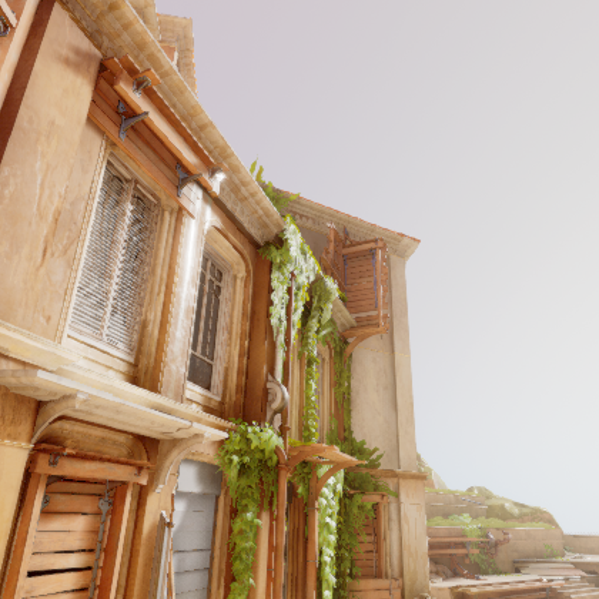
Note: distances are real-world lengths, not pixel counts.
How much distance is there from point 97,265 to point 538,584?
19.4 metres

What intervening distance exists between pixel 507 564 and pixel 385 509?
1160 centimetres

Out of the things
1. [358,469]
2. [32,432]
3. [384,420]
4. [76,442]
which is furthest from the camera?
[384,420]

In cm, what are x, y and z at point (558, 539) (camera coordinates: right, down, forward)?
(1320, 1230, 2166)

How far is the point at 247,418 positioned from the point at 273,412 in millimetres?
483

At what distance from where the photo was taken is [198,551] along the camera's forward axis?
6.70 metres

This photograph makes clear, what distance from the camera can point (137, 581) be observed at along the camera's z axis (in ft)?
17.1

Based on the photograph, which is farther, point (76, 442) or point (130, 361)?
point (130, 361)

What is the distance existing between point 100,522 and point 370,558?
30.6 feet

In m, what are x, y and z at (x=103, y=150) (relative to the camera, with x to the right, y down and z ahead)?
(-2.49, -1.85, 6.13)

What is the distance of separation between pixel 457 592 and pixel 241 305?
43.3ft

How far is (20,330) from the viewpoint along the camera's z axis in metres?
4.02

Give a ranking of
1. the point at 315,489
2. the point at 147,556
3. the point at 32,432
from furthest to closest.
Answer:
1. the point at 315,489
2. the point at 147,556
3. the point at 32,432

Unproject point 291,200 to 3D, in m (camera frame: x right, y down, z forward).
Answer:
(-0.23, -3.04, 14.91)

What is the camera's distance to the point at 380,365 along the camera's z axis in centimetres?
1481

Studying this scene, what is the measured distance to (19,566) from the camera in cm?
403

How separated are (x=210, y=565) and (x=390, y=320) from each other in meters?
10.6

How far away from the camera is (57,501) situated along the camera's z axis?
468 cm

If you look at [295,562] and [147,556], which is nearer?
[147,556]

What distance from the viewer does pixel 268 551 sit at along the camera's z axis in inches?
309

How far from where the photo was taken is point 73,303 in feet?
17.6

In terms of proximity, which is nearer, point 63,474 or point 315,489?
point 63,474

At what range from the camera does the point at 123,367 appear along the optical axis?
6071 millimetres
